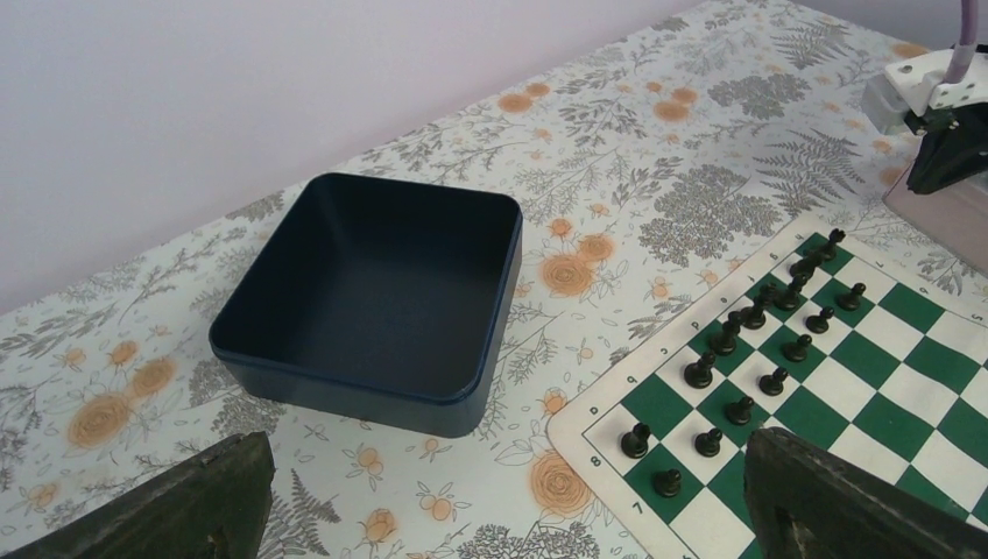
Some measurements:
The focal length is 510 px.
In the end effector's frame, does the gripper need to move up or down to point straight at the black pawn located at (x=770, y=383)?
down
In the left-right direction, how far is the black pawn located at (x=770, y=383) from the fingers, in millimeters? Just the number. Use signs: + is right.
188
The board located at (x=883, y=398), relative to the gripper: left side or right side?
right
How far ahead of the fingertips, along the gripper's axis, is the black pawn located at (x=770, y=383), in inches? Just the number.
8.6
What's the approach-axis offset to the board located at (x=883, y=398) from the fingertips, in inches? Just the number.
8.4
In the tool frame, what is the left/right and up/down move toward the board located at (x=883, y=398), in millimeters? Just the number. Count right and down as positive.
(267, 153)
